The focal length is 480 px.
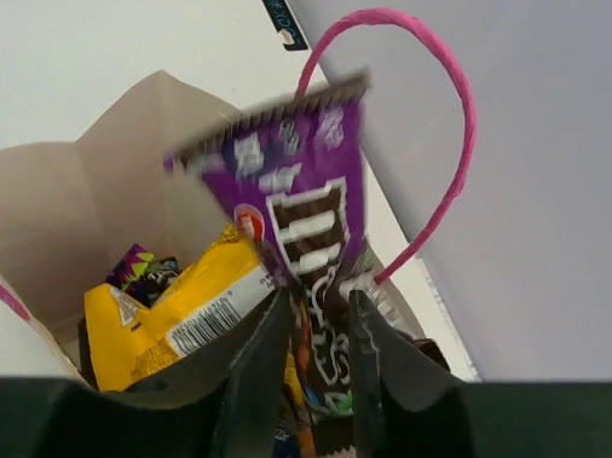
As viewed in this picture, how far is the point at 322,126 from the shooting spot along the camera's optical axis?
0.368ft

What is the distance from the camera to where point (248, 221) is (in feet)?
0.41

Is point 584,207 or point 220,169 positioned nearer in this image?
point 220,169

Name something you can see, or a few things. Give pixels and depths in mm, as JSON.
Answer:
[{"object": "blurred dark purple candy packet", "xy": [302, 193], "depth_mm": 119}, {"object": "yellow bar", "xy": [174, 302], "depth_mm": 199}]

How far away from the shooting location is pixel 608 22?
0.31 meters

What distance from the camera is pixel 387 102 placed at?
552 millimetres

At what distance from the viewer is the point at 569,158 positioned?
0.35 m

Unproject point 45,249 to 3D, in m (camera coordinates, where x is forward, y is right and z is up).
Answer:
(0.257, -0.137, -0.011)

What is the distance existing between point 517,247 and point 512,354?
112mm

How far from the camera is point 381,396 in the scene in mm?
73

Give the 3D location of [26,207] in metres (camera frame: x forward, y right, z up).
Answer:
(0.224, -0.127, 0.010)

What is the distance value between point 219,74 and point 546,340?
0.47 metres

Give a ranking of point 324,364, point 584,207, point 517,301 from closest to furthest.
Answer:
1. point 324,364
2. point 584,207
3. point 517,301

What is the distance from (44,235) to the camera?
0.25 metres

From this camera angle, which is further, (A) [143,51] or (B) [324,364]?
(A) [143,51]

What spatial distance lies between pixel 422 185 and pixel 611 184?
0.719ft

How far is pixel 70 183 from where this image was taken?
0.23m

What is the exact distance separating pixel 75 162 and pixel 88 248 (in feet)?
0.25
